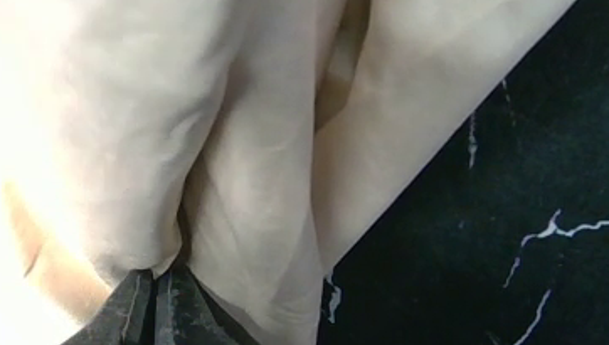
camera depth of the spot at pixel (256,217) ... 11.6 centimetres.
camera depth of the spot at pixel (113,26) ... 9.2 centimetres.
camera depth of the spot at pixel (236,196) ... 11.4 centimetres.
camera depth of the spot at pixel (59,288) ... 13.2 centimetres.
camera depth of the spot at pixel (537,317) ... 11.8 centimetres.
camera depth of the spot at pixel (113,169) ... 10.7 centimetres.
